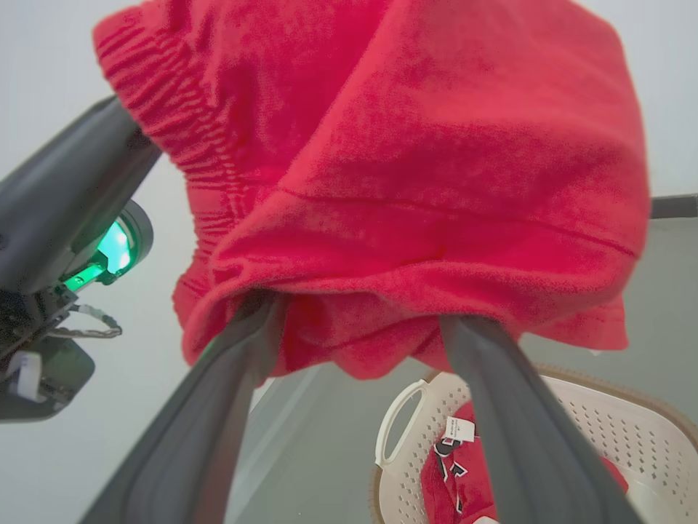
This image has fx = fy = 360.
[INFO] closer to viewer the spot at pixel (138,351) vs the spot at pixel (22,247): spot at pixel (22,247)
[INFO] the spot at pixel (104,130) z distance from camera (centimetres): 10
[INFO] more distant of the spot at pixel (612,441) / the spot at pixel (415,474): spot at pixel (415,474)
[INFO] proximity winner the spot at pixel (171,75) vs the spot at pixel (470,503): spot at pixel (171,75)
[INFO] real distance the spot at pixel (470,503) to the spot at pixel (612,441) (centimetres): 18
